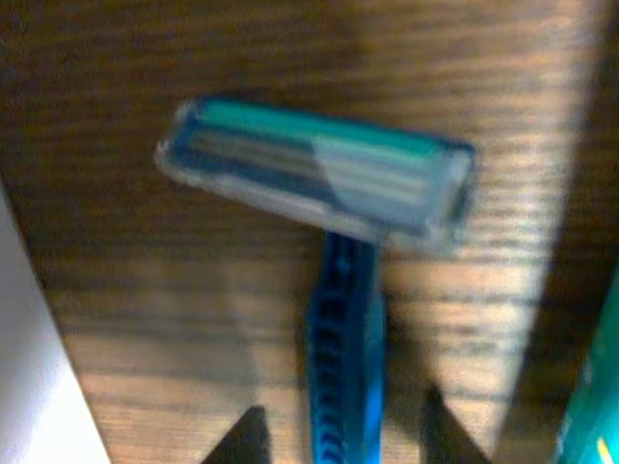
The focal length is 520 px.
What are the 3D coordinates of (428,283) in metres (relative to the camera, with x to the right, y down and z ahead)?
(0.019, 0.008, 0.082)

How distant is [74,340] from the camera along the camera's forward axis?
0.106m

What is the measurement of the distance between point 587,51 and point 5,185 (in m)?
0.093

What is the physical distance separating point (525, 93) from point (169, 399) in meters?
0.088

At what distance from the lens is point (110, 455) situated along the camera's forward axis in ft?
0.394

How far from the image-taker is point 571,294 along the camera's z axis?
3.04 inches

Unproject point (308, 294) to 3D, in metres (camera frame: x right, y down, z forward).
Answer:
(0.000, 0.011, 0.088)

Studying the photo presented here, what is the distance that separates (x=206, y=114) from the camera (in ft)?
0.242

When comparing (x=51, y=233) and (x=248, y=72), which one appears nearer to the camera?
(x=248, y=72)

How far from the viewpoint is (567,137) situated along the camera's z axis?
0.223 ft

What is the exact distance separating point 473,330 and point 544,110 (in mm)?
37

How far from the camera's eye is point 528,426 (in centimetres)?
9.0

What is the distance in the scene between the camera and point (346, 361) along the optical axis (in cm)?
7.9

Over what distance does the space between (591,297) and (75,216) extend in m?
0.086

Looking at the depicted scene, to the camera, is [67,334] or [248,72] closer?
[248,72]

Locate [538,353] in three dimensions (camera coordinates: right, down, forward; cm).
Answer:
(3.8, 2.0, 8.3)

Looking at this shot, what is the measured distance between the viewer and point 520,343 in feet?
0.273

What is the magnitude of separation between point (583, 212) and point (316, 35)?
45 millimetres

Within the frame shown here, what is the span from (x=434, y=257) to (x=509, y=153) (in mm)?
19

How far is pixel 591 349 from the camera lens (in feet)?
0.246
